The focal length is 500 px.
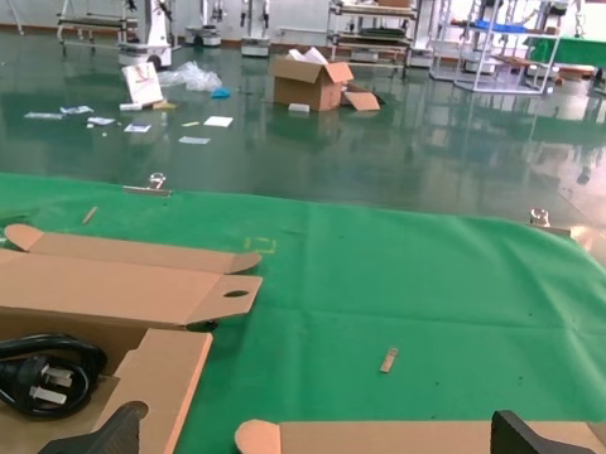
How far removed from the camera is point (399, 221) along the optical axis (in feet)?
2.36

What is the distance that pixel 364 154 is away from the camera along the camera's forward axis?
326.7 centimetres

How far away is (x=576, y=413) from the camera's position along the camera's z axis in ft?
1.37

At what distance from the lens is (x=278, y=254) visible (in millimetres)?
614

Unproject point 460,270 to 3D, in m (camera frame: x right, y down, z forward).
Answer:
(0.190, 0.052, 0.608)

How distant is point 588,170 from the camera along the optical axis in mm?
3321

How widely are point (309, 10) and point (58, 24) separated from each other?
9.557 feet

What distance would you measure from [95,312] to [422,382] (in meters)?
0.28

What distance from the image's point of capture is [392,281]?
0.58 metres

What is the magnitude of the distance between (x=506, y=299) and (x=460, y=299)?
0.05 metres

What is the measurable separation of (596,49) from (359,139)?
304.9 centimetres

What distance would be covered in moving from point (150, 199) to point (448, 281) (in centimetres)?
43.3

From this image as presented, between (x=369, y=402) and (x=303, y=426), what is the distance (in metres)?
0.06

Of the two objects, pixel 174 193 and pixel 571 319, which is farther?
pixel 174 193

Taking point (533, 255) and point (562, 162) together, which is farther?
point (562, 162)

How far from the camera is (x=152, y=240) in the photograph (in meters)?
0.62

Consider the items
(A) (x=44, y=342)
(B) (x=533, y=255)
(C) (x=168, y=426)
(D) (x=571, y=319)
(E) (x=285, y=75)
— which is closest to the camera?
(C) (x=168, y=426)

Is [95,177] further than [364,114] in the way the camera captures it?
No

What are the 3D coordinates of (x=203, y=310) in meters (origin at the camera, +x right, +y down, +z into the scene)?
(-0.084, 0.071, 0.421)

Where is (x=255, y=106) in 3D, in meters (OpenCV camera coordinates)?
(-0.392, -0.998, 4.051)

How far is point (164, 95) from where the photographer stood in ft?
13.57

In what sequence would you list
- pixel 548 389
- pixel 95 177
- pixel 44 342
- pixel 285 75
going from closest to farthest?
pixel 44 342 → pixel 548 389 → pixel 95 177 → pixel 285 75

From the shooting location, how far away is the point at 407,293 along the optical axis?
1.829 ft
